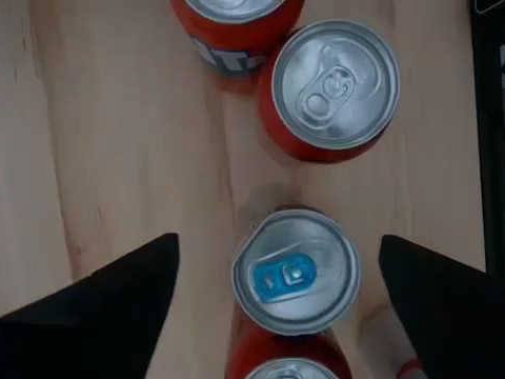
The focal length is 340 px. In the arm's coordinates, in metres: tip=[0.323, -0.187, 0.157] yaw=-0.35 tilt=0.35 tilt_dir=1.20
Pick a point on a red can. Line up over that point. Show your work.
Red can: pixel (335, 86)
Going straight down, the gripper lands at: (276, 240)
Offset right in the picture: about 0.025 m
Offset up in the picture: about 0.063 m
Picture right, in the arm's axes = (cos(yaw), sin(yaw)) = (cos(-0.35), sin(-0.35)) = (0.939, -0.343)
Picture up, in the arm's axes = (-sin(yaw), cos(yaw)) = (0.343, 0.939)
Move = offset right * picture right + offset up * picture up = 0.025 * (0.939, -0.343) + 0.063 * (0.343, 0.939) = (0.045, 0.051) m
Target = tip + move = (0.323, -0.187) + (0.045, 0.051) = (0.368, -0.136) m
Distance to move = sqrt(0.045^2 + 0.051^2) = 0.068 m
Already lined up (within 0.02 m)? 0.068 >= 0.02, so no
